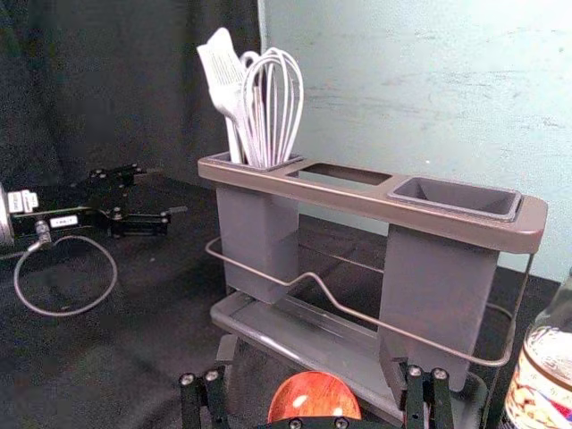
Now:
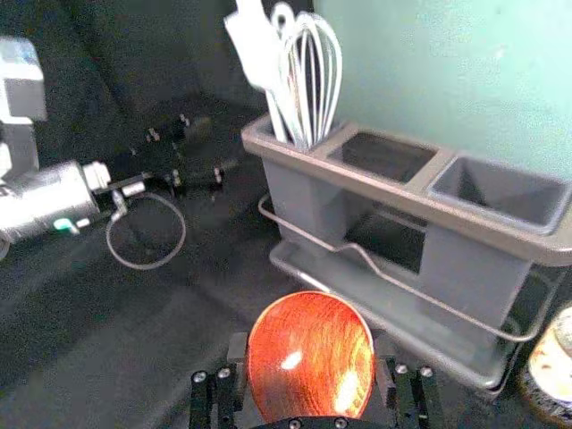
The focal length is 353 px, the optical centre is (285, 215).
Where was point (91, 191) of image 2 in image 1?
[10, 214]
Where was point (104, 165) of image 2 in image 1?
[34, 193]
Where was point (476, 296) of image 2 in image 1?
[443, 317]
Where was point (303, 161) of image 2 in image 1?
[260, 177]
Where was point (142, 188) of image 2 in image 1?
[74, 222]
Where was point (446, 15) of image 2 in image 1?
[381, 126]
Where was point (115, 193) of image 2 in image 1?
[40, 221]
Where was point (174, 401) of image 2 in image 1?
out of view
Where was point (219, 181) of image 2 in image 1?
[164, 222]
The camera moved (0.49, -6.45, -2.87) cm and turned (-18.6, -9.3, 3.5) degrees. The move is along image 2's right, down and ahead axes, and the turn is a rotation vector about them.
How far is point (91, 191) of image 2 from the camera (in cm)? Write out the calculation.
In image 1: (10, 214)
Lens distortion: small
Without the rotation = (10, 214) rotated by (18.6, 9.3, -3.5) degrees = (80, 116)
Parallax in y = 116 − 191 = -75 px
Pixels from centre = 116 − 215 = -99 px
Depth = (focal length × move down − pixels from centre × move ahead) / parallax = (353 × (-6.45) − (-99) × (-2.87)) / (-75) = (-2276.85 − 284.13) / (-75) = -2560.98 / (-75) = 34.1 cm
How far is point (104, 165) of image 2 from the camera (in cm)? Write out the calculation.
In image 1: (34, 193)
Lens distortion: small
Without the rotation = (34, 193) rotated by (18.6, 9.3, -3.5) degrees = (95, 93)
Parallax in y = 93 − 165 = -72 px
Pixels from centre = 93 − 215 = -122 px
Depth = (focal length × move down − pixels from centre × move ahead) / parallax = (353 × (-6.45) − (-122) × (-2.87)) / (-72) = (-2276.85 − 350.14) / (-72) = -2626.99 / (-72) = 36.5 cm
